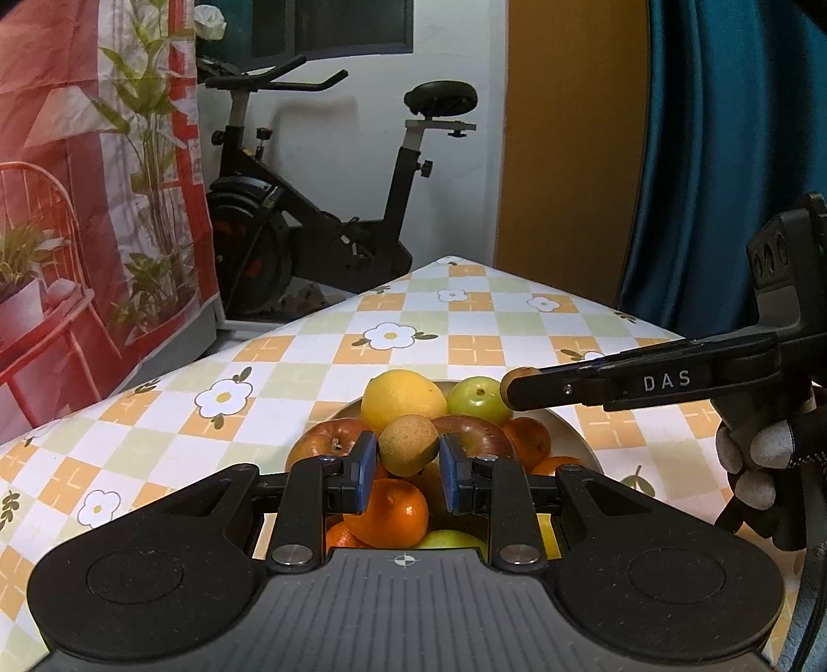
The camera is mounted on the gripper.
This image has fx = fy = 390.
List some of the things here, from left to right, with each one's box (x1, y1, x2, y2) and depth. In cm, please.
white flower: [77, 490, 121, 528]; 19.7 cm
white flower: [194, 379, 253, 419]; 31.2 cm
black exercise bike: [197, 56, 478, 325]; 115.1 cm
round metal bowl: [331, 380, 603, 474]; 22.9 cm
yellow fruit: [361, 370, 448, 435]; 23.2 cm
white flower: [363, 322, 417, 350]; 39.4 cm
yellow fruit: [378, 415, 439, 478]; 14.7 cm
green apple: [414, 529, 487, 557]; 15.6 cm
white flower: [437, 289, 468, 302]; 47.0 cm
green apple: [447, 376, 513, 426]; 24.2 cm
white flower: [527, 297, 560, 313]; 44.6 cm

